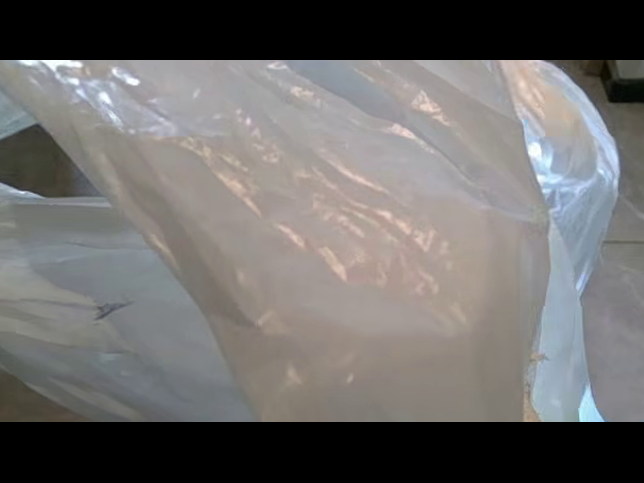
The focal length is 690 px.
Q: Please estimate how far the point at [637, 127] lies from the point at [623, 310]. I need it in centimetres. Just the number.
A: 43.7
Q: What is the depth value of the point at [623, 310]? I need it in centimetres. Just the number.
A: 92.7
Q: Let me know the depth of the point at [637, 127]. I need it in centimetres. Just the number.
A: 121.5
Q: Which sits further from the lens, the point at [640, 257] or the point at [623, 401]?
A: point at [640, 257]
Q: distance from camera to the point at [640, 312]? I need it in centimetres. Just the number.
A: 92.5
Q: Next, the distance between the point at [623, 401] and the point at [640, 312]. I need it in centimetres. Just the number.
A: 15.5
